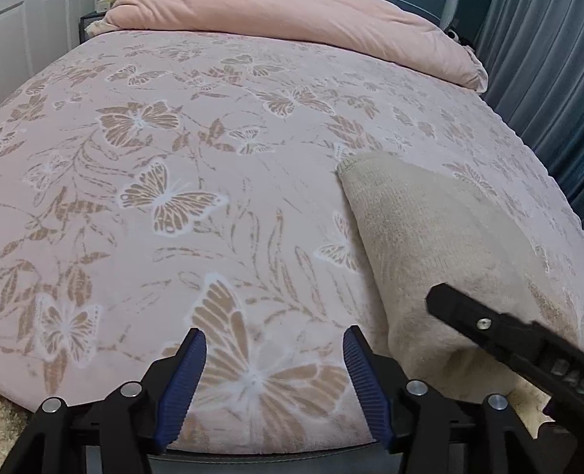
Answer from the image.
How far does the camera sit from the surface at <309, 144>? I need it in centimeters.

Close to 40.9 centimeters.

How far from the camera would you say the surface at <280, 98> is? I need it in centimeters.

Close to 49.4 centimeters.

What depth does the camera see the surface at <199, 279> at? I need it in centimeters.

Its depth is about 23.3 centimeters.

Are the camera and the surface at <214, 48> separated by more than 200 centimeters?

no

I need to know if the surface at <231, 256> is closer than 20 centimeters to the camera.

no

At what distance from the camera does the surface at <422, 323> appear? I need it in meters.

About 0.190 meters from the camera.

